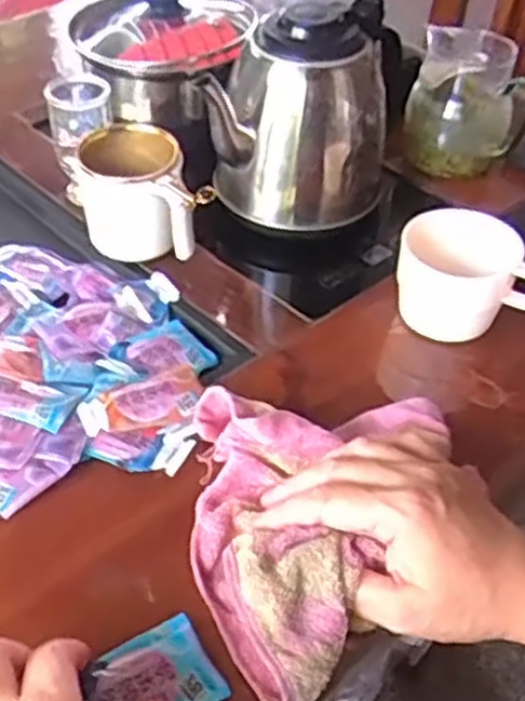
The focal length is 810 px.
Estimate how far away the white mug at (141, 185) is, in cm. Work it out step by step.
Edge pixels: (133, 123), (133, 263)
Real size ≈ 10.4 cm
Apparent size = 263 − 123 = 140 px
Distance from the camera = focal length × real size / apparent size = 810 × 10.4 / 140 = 60.2 cm
